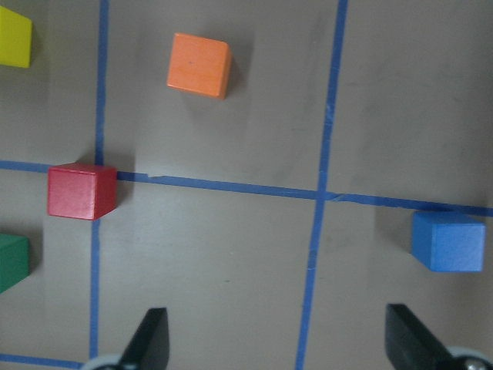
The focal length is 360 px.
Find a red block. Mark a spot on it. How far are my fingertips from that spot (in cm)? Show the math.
Where the fingertips would meet: at (274, 314), depth ≈ 16.0 cm
Red block: at (81, 189), depth ≈ 34.8 cm
Forward = object depth - fingertip depth = 34.8 - 16.0 = 18.8 cm
Right of the fingertips ≈ -17.4 cm
Down from the fingertips ≈ -5.4 cm
Distance = sqrt(forward^2 + right^2 + down^2) = sqrt(18.8^2 + (-17.4)^2 + (-5.4)^2) = 26.2 cm
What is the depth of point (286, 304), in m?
0.411
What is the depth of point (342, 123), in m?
0.378
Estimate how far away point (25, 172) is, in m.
0.397
